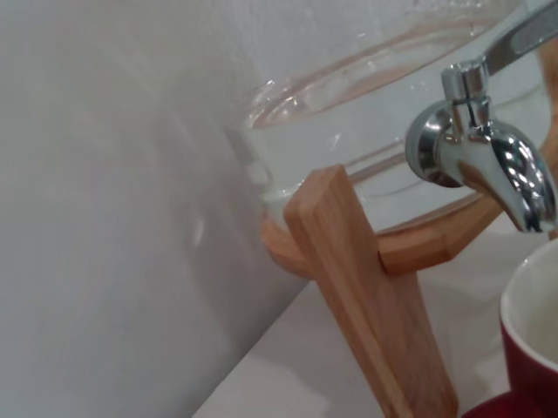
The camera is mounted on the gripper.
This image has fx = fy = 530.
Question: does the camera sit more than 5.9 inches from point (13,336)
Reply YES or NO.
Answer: YES.

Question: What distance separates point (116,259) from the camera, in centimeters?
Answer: I'd say 31.4 centimeters.

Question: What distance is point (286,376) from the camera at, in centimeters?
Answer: Point (286,376) sits about 32.9 centimeters away.

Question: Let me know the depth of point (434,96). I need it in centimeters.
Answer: Point (434,96) sits about 19.2 centimeters away.

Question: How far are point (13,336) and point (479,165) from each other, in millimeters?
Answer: Approximately 237 millimeters.

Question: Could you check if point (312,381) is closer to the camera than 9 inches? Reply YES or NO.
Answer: NO.

